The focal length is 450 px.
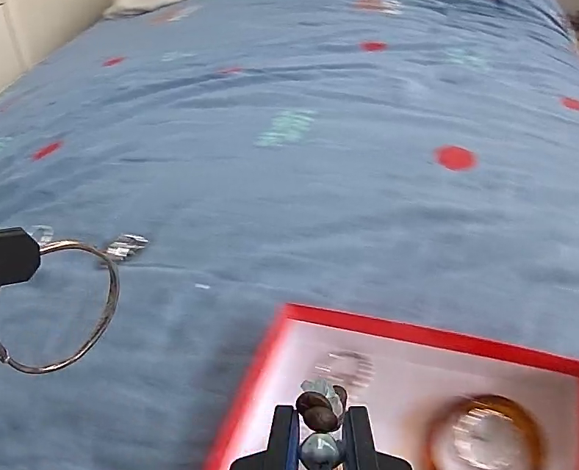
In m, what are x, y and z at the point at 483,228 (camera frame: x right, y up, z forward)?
(0.170, 0.010, 0.372)

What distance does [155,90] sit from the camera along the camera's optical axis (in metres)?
0.686

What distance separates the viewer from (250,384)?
252mm

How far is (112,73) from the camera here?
2.675 feet

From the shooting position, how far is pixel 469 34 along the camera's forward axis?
32.66 inches

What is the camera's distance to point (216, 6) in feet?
3.702

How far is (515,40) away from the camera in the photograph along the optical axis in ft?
2.686

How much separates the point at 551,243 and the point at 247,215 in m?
0.274

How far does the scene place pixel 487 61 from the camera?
27.59 inches

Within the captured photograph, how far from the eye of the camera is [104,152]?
54.6cm

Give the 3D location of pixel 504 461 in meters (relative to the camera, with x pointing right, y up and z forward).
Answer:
(0.127, -0.131, 0.220)

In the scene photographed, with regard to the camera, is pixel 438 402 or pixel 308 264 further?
pixel 308 264

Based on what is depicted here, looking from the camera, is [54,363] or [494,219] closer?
[54,363]

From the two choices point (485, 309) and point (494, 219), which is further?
point (494, 219)

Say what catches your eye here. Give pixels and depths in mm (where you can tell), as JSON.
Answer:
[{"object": "thin metal bangle", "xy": [56, 306]}, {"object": "beaded bracelet", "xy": [322, 449]}, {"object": "red box", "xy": [457, 339], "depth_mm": 256}]

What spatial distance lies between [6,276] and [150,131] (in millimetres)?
463

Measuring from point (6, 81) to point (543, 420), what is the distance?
5.771ft

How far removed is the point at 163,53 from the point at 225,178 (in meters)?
0.537
